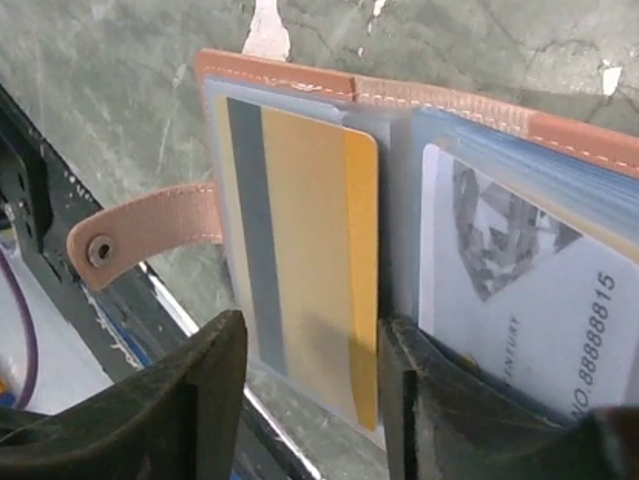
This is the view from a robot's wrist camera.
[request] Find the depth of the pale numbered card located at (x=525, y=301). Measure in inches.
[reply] 3.9 in.
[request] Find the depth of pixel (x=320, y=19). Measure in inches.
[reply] 5.4 in.
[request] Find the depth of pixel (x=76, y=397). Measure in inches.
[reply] 17.2 in.
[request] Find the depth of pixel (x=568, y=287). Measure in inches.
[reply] 3.6 in.
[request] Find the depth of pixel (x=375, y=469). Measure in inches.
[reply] 7.2 in.
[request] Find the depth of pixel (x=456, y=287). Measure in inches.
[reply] 4.4 in.
